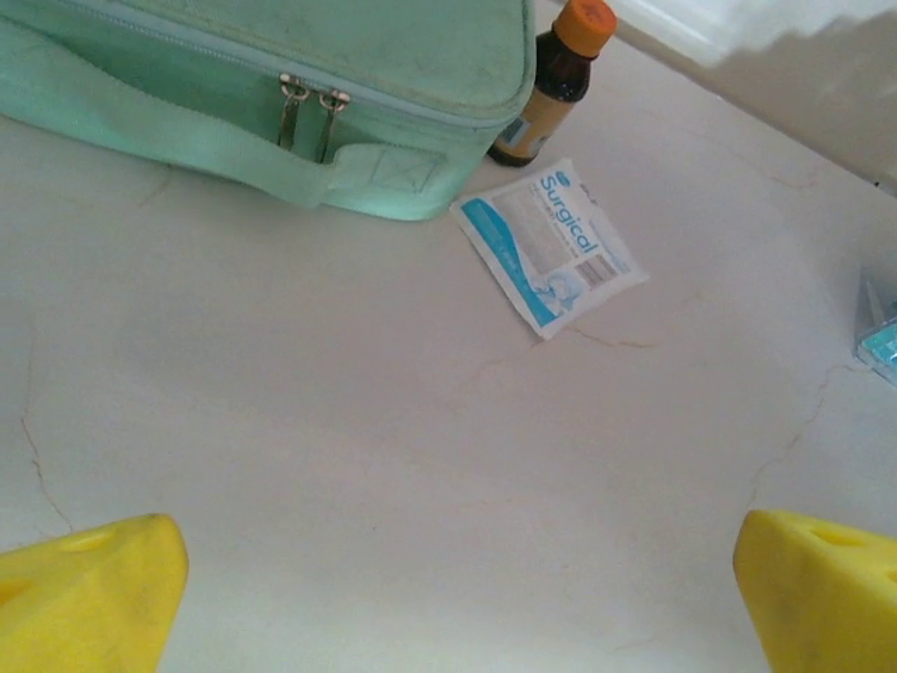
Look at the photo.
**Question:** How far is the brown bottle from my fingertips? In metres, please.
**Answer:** 0.270 m

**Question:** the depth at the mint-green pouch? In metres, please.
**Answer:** 0.223 m

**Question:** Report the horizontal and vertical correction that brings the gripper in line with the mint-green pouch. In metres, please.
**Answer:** 0.036 m to the left, 0.059 m up

